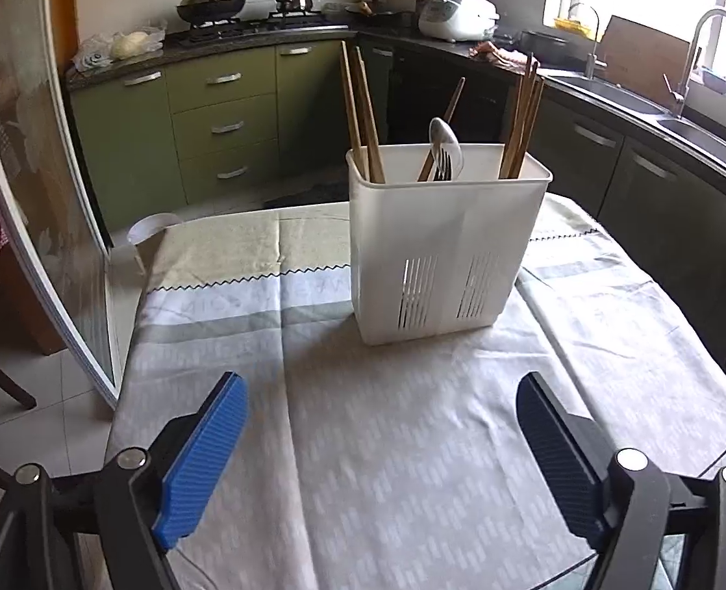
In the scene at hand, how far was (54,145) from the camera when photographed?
0.945 m

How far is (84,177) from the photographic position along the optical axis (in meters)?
1.296

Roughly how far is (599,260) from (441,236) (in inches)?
11.82

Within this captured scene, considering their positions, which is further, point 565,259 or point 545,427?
point 565,259

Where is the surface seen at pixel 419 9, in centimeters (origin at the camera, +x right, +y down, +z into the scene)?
(26.3, -140.4, 159.4)

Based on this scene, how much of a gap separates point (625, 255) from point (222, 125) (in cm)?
156.4

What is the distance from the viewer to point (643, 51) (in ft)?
3.113

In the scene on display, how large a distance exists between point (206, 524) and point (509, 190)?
30.7cm

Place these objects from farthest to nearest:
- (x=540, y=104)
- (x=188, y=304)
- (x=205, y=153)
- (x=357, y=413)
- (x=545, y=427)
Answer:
1. (x=205, y=153)
2. (x=540, y=104)
3. (x=188, y=304)
4. (x=357, y=413)
5. (x=545, y=427)

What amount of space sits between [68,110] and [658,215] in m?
1.936

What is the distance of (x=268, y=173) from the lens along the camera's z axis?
179.3 centimetres

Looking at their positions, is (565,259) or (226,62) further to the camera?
(226,62)

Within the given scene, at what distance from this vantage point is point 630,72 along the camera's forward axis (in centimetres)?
100.8

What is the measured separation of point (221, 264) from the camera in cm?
41.8

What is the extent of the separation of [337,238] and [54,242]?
0.873 meters

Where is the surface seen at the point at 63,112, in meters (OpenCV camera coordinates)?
(-1.084, -0.629, 1.016)

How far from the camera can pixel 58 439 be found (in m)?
0.904

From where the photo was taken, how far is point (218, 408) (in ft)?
0.326

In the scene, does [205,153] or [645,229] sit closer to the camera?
[645,229]

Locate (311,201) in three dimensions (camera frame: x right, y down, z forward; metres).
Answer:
(-0.244, -0.435, 1.830)

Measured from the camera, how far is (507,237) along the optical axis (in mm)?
282

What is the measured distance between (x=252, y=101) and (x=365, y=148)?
1.496 metres

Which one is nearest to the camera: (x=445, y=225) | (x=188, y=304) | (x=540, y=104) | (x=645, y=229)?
(x=445, y=225)
